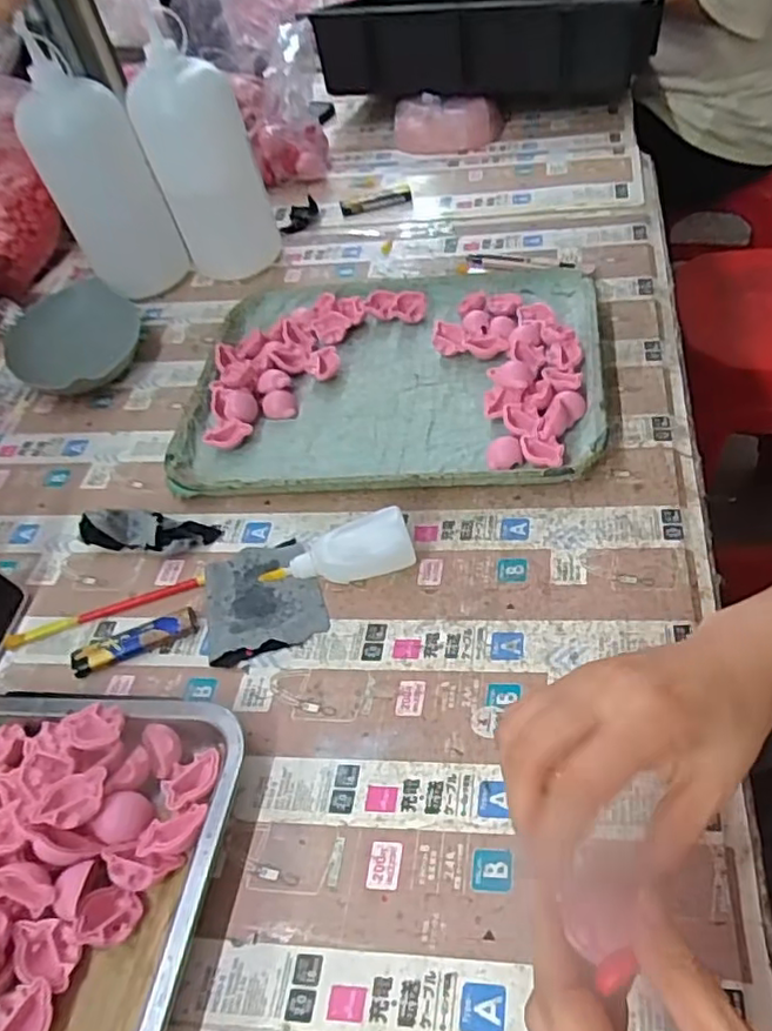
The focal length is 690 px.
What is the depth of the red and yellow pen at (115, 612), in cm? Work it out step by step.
Opposite edges: (5, 645), (204, 577)
Actual span across the view ≈ 14.7 cm
Span in pixels = sqrt((204 - 5)^2 + (645 - 577)^2) = 210 px
Distance from the camera = focal length * actual span / span in pixels = 690 * 14.7 / 210 = 48.3 cm
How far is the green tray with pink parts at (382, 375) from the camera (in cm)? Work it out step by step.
Opposite edges: (187, 406), (607, 383)
Actual span across the view ≈ 35.7 cm
Span in pixels = sqrt((607 - 187)^2 + (406 - 383)^2) = 421 px
Distance from the camera = focal length * actual span / span in pixels = 690 * 35.7 / 421 = 58.5 cm
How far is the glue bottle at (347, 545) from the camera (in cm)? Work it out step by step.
Opposite edges: (263, 580), (410, 531)
Actual span across the view ≈ 10.5 cm
Span in pixels = sqrt((410 - 263)^2 + (580 - 531)^2) = 155 px
Distance from the camera = focal length * actual span / span in pixels = 690 * 10.5 / 155 = 46.7 cm
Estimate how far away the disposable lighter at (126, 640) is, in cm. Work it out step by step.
Opposite edges: (70, 667), (199, 619)
Actual span across the view ≈ 9.1 cm
Span in pixels = sqrt((199 - 70)^2 + (667 - 619)^2) = 138 px
Distance from the camera = focal length * actual span / span in pixels = 690 * 9.1 / 138 = 45.5 cm
